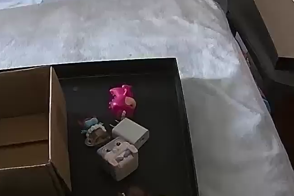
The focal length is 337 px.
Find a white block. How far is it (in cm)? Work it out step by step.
Position in the image: (130, 132)
Edge pixels: (116, 125), (146, 140)
Size in the image = √((146 - 116)² + (140 - 125)²) = 34 px
Real size ≈ 5.1 cm
Depth = focal length · real size / size in the image = 337 · 5.1 / 34 = 50.5 cm
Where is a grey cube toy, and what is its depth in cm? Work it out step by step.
Position in the image: (119, 159)
Edge pixels: (109, 141), (131, 173)
Size in the image = √((131 - 109)² + (173 - 141)²) = 39 px
Real size ≈ 5.3 cm
Depth = focal length · real size / size in the image = 337 · 5.3 / 39 = 45.8 cm
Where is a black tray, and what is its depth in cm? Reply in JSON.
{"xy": [185, 139], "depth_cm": 48.9}
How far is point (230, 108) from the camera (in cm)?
52.9
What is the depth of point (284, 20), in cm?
69.0
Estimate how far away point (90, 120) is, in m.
0.541
